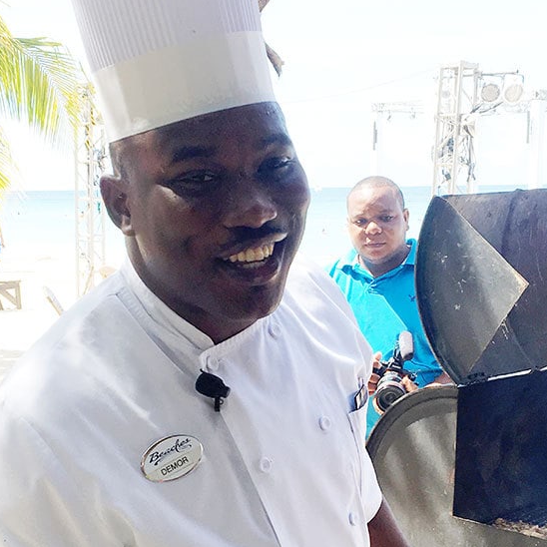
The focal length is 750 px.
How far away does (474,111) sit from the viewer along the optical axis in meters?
9.05

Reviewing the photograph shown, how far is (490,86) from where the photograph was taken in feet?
29.2

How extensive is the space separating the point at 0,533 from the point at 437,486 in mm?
1797

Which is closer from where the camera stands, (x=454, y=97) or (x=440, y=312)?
(x=440, y=312)

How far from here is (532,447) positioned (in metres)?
2.34

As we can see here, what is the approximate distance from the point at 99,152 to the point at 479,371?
844cm

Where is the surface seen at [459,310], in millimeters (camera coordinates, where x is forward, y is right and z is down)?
(2096, 522, 105)

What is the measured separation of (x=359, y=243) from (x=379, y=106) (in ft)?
46.8

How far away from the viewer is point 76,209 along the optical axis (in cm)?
1109

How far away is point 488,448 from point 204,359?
1.46 metres

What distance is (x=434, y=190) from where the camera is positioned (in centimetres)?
951

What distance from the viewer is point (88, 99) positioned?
7531mm

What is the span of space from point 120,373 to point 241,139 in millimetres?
328

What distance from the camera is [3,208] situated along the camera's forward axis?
301 inches

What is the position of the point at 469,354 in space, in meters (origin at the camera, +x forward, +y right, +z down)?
(2.11, 0.55, 0.23)

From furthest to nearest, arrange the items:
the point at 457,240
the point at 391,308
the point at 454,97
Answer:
the point at 454,97 → the point at 391,308 → the point at 457,240

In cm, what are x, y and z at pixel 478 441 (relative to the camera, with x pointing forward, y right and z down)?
(219, 60, 49)

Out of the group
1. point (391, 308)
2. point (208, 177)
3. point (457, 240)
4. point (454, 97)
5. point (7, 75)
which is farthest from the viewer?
point (454, 97)

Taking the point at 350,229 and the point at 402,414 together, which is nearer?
the point at 402,414

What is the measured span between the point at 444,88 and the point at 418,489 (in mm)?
7505

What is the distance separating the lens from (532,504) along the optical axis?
2.34m

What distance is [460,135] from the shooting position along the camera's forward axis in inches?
360

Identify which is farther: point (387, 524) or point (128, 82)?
point (387, 524)
